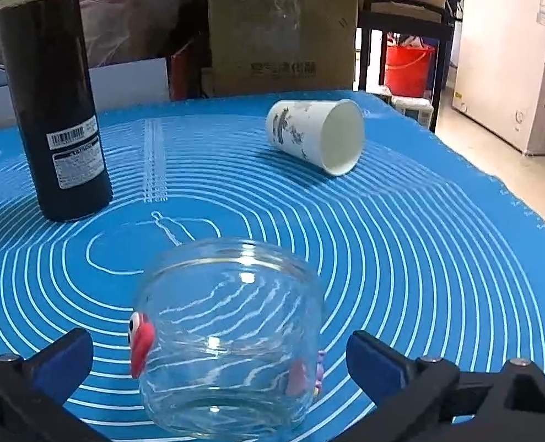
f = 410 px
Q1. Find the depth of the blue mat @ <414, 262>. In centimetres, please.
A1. 27.9 centimeters

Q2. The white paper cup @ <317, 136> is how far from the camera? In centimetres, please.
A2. 35.4 centimeters

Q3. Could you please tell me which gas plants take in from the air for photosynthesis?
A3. Carbon dioxide

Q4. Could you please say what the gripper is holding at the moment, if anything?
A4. Nothing, its fingers are open.

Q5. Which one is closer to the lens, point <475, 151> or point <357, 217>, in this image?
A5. point <357, 217>

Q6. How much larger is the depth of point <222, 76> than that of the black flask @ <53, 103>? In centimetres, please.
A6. 38.4 centimeters

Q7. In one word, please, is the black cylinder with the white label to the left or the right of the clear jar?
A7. Left

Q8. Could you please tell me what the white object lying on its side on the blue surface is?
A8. It is a white cup.

